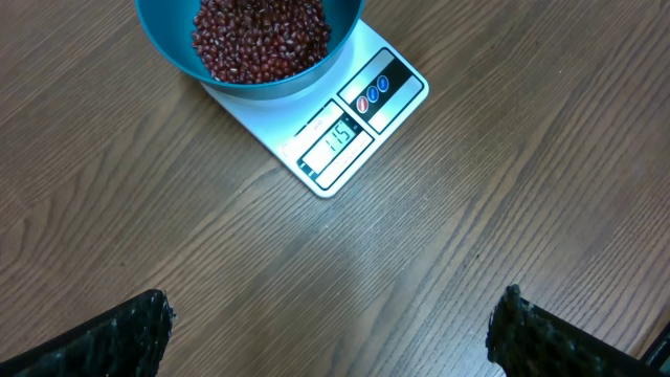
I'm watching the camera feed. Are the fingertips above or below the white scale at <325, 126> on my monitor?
below
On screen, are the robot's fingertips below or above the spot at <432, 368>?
above
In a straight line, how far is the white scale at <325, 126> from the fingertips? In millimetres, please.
roughly 236 millimetres
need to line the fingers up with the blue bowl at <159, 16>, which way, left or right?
left
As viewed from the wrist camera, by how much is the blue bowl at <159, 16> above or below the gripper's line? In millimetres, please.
78 millimetres up
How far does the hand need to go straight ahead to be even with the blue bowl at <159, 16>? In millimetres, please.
roughly 216 millimetres
